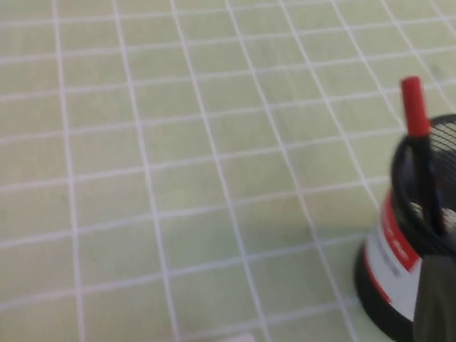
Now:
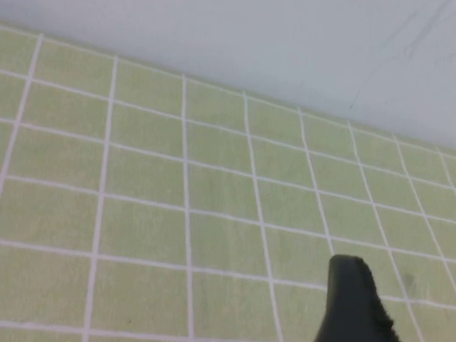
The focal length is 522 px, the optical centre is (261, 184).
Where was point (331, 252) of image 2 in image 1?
[368, 68]
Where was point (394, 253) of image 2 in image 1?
[420, 54]
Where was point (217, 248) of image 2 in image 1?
[282, 90]
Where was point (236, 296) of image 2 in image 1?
[304, 115]
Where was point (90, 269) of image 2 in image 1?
[204, 124]
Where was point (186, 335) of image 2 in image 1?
[278, 145]
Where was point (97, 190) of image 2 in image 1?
[189, 75]
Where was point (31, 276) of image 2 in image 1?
[171, 136]
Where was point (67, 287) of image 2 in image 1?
[194, 137]
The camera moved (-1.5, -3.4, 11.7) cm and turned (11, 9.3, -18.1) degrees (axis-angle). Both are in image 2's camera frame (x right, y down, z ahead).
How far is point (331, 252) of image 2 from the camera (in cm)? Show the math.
Match in image 1: (368, 68)
Lens distortion: small
Corrected for the turn = (368, 68) rotated by (-11, -9.3, 18.1) degrees = (296, 194)
Disparity in y = 194 − 252 = -58 px
Pixels from centre = 194 − 184 = 10 px
Depth = (focal length × move down − pixels from centre × move ahead) ÷ disparity = (522 × (-3.4) − 10 × 11.7) ÷ (-58) = (-1774.8 − 117) ÷ (-58) = -1891.8 ÷ (-58) = 32.6 cm
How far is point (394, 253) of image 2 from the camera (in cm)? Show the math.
Match in image 1: (420, 54)
Lens distortion: small
Corrected for the turn = (420, 54) rotated by (-11, -9.3, 18.1) degrees = (345, 198)
Disparity in y = 198 − 253 = -55 px
Pixels from centre = 198 − 184 = 14 px
Depth = (focal length × move down − pixels from centre × move ahead) ÷ disparity = (522 × (-3.4) − 14 × 11.7) ÷ (-55) = (-1774.8 − 163.8) ÷ (-55) = -1938.6 ÷ (-55) = 35.2 cm
